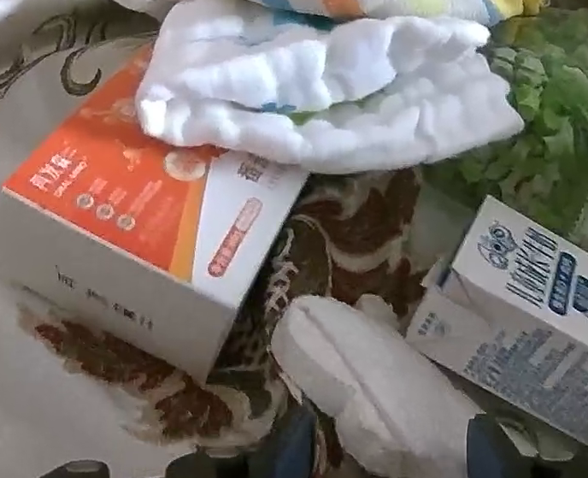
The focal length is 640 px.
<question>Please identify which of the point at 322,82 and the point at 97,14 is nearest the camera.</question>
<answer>point at 322,82</answer>
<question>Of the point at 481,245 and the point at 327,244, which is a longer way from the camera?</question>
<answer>point at 327,244</answer>
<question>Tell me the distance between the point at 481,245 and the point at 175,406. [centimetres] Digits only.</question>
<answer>10.7</answer>
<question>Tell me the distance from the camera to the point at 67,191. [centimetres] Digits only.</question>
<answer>17.3</answer>
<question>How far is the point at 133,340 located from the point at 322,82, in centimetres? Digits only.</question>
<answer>9.6</answer>
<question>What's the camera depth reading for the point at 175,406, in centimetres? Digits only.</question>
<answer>18.7</answer>
